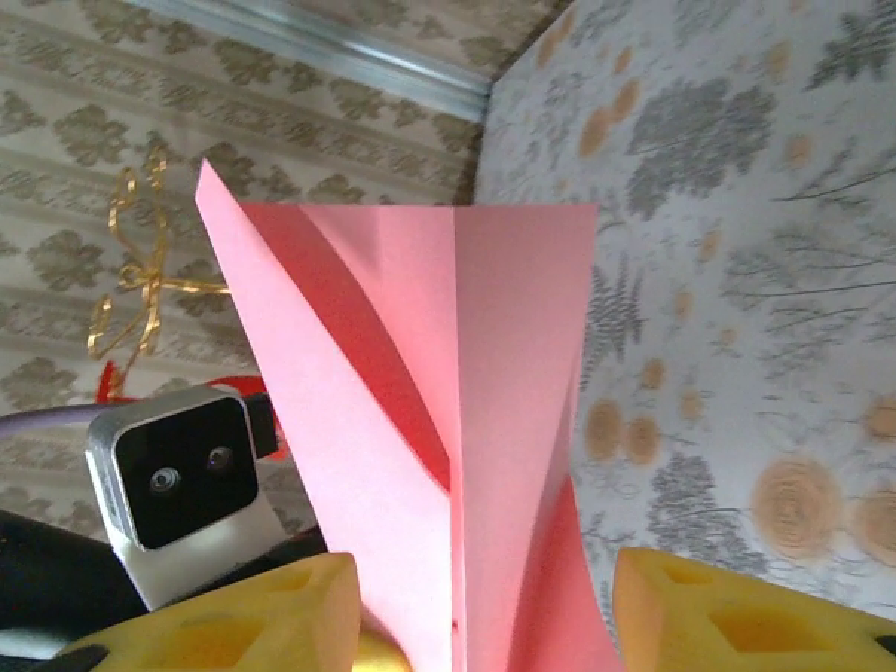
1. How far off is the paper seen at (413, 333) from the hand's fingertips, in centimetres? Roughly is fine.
around 5 centimetres
